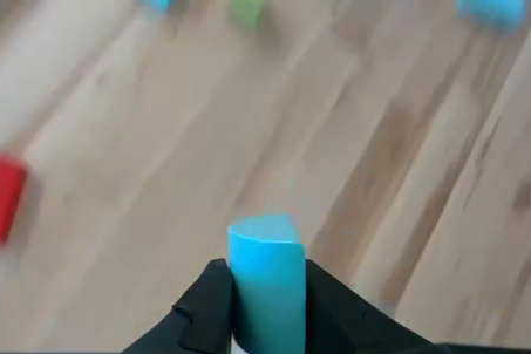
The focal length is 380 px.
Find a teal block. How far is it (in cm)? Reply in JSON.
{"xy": [266, 250], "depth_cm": 8.7}
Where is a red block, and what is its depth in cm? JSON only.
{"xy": [0, 174], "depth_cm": 25.4}
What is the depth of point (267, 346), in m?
0.087
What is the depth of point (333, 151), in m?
0.310
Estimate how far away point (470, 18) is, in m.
0.356
